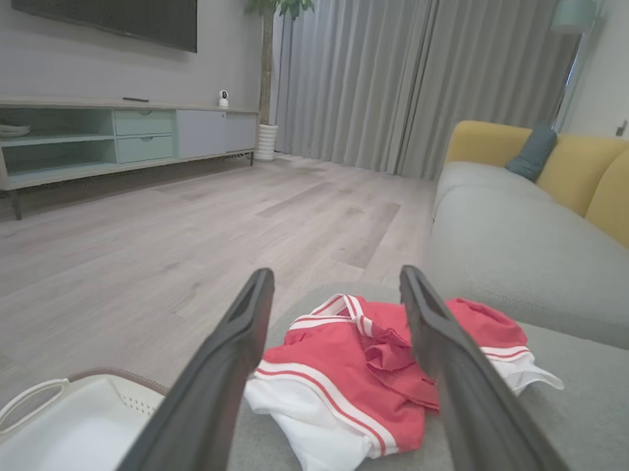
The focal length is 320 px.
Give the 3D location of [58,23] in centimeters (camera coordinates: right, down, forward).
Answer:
(-132.7, -110.5, 170.5)

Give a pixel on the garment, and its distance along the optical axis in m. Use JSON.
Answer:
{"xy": [348, 366], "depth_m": 0.288}

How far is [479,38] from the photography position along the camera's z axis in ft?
10.069

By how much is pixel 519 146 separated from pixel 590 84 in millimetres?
781

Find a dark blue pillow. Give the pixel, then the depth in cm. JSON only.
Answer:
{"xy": [530, 154], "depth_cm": 209.5}

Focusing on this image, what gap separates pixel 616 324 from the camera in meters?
0.520

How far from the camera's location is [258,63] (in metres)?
3.407

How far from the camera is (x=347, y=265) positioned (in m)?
1.361

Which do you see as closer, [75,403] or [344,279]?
[75,403]

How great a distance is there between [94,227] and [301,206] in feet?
3.601

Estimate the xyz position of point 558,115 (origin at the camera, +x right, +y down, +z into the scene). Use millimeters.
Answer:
(2337, -1159, 2914)

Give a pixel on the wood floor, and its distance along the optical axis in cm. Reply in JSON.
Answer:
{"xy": [111, 261], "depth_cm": 119.6}

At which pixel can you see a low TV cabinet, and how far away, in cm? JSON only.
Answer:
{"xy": [78, 137], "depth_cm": 161.4}

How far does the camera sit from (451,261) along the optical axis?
29.77 inches

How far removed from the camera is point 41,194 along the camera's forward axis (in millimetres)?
1789

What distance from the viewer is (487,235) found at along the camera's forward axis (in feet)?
2.681

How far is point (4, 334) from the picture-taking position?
0.811 m

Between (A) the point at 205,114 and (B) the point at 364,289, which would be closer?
(B) the point at 364,289

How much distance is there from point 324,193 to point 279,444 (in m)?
2.281

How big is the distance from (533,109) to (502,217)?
2868 millimetres
